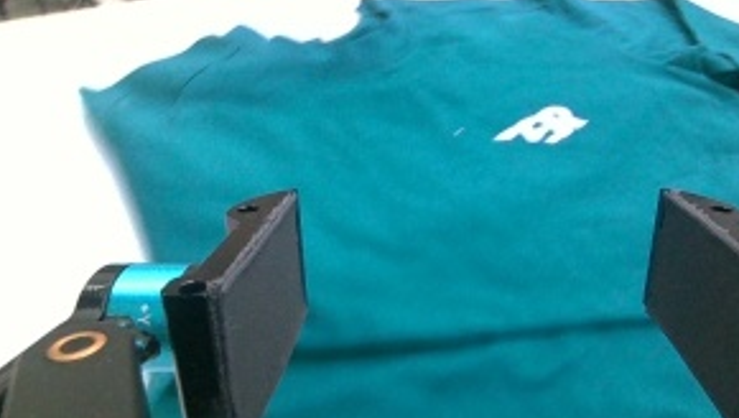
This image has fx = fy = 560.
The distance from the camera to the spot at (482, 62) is 35 cm.
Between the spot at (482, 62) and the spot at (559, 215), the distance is 14 cm.
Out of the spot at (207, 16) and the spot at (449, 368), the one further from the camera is the spot at (207, 16).
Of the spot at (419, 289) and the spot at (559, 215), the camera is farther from the spot at (559, 215).
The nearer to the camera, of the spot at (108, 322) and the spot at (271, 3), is the spot at (108, 322).
